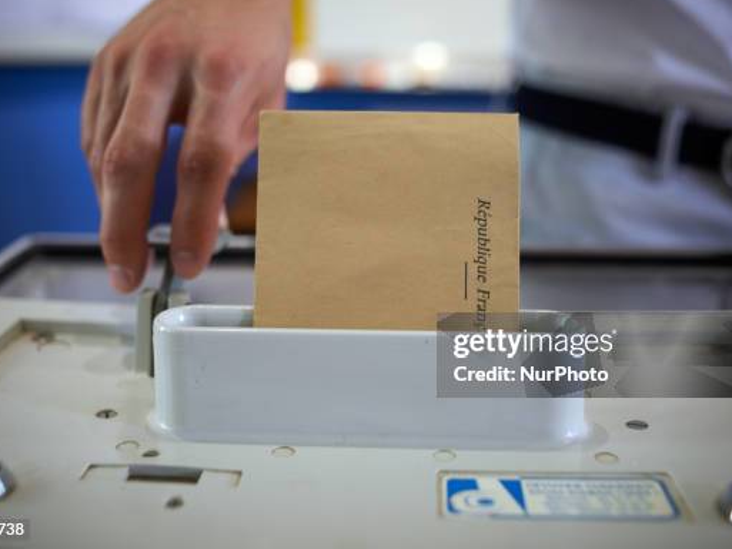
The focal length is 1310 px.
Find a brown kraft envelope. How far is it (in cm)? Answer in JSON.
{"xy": [385, 220], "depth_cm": 43.5}
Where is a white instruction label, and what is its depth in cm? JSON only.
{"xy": [555, 496], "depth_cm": 40.9}
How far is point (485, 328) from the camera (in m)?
0.431
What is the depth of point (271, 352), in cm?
43.0
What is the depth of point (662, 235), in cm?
76.7
